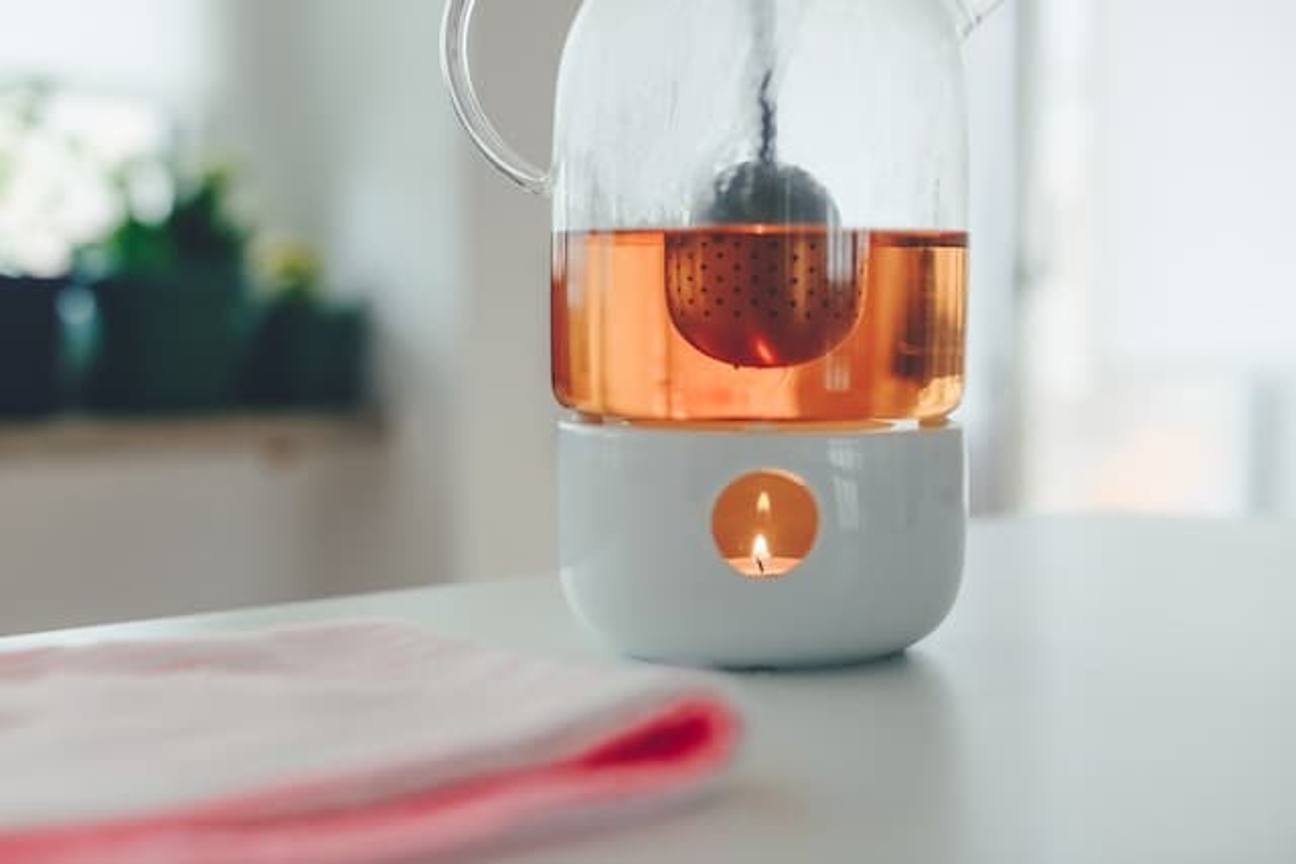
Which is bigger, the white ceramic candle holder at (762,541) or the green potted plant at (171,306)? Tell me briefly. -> Probably the green potted plant.
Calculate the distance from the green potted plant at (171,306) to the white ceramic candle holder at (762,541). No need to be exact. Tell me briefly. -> Approximately 55 inches.
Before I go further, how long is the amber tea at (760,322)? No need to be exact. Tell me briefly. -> My estimate is 5 inches.
